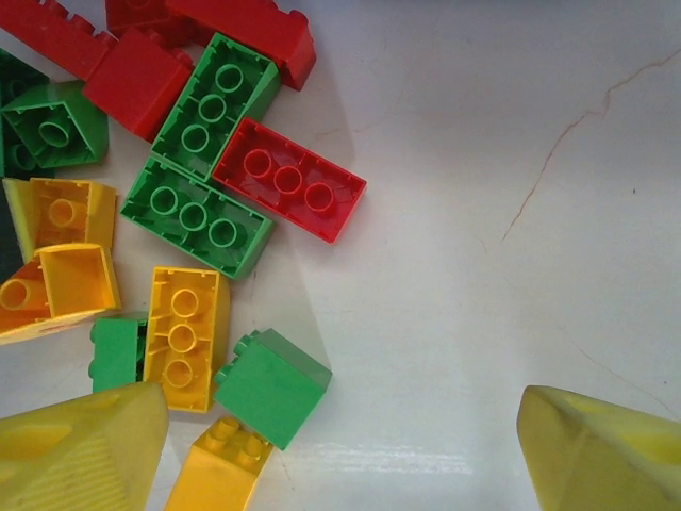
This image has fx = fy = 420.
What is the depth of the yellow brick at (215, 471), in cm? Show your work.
Real size ≈ 3.1 cm
Edge pixels: (187, 458), (254, 489)
Apparent size = √((254 - 187)² + (489 - 458)²) = 74 px
Distance from the camera = focal length · real size / apparent size = 420 · 3.1 / 74 = 17.6 cm
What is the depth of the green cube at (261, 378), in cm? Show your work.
Real size ≈ 3.9 cm
Edge pixels: (234, 359), (309, 413)
Apparent size = √((309 - 234)² + (413 - 359)²) = 92 px
Distance from the camera = focal length · real size / apparent size = 420 · 3.9 / 92 = 17.8 cm
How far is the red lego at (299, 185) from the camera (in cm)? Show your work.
Real size ≈ 6.3 cm
Edge pixels: (228, 146), (350, 213)
Apparent size = √((350 - 228)² + (213 - 146)²) = 139 px
Distance from the camera = focal length · real size / apparent size = 420 · 6.3 / 139 = 19.0 cm
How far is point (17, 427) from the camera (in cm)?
7.1
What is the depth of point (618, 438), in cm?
6.8
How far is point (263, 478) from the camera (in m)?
0.205
